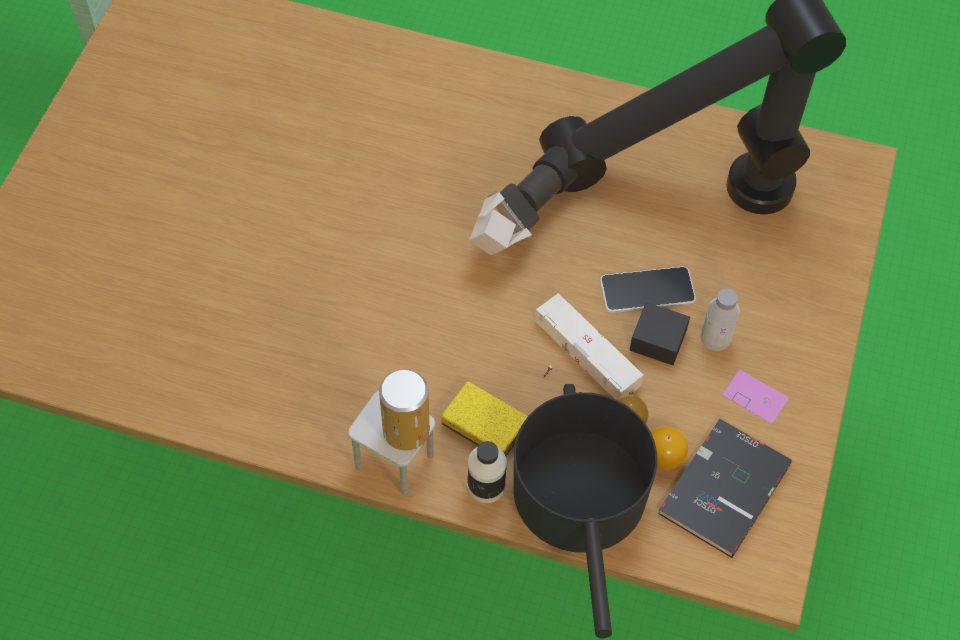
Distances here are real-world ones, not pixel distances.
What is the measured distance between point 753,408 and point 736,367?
7.4 cm

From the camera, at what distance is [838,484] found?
3027 mm

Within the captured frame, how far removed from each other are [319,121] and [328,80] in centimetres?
9.1

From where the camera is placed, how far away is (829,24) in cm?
207.0

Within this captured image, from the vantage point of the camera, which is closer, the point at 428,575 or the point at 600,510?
the point at 600,510

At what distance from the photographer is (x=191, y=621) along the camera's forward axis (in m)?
2.858

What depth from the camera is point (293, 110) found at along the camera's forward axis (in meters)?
2.513

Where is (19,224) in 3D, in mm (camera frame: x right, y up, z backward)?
(-744, 154, -2383)

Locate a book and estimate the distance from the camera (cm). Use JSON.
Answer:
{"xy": [725, 487], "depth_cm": 213.6}

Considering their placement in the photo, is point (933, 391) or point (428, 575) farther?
point (933, 391)

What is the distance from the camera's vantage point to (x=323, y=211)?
2403 mm

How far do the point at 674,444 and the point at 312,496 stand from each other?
1088mm

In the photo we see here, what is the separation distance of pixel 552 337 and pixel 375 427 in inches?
13.85

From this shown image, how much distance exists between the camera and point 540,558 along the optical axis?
2934 millimetres

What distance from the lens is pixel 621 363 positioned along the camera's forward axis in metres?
2.218

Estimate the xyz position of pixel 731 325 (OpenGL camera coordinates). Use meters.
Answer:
(0.378, -0.008, -2.214)

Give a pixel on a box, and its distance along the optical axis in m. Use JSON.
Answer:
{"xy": [659, 333], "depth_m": 2.240}

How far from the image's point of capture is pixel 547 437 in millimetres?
2183

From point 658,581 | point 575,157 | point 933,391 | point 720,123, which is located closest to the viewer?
point 658,581
